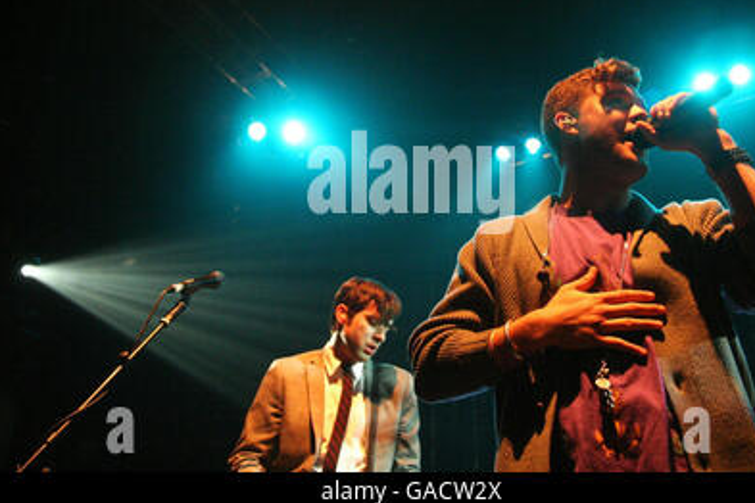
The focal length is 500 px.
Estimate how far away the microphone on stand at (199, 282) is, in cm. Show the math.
Edge pixels: (169, 292), (224, 275)
Actual size ≈ 36.2 cm
Size in the image = √((224 − 169)² + (292 − 275)²) = 58 px
Distance = focal length × actual size ÷ size in the image = 500 × 36.2 ÷ 58 = 312.1 cm
